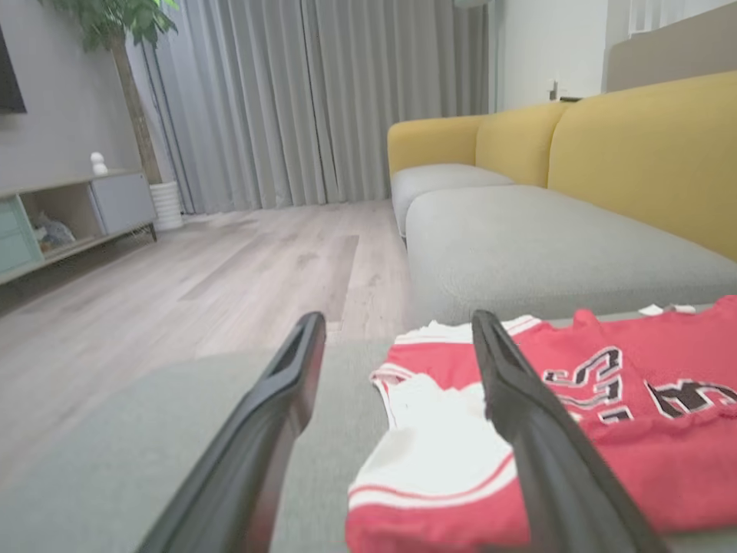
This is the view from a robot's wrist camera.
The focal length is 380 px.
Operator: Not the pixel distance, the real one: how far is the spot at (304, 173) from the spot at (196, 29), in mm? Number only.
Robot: 1420
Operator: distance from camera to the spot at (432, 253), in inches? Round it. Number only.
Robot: 32
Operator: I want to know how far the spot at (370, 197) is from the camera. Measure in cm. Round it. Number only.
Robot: 364
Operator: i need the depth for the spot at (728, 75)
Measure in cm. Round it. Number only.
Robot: 73
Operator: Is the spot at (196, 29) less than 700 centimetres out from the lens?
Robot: yes
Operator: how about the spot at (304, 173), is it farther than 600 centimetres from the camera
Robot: no
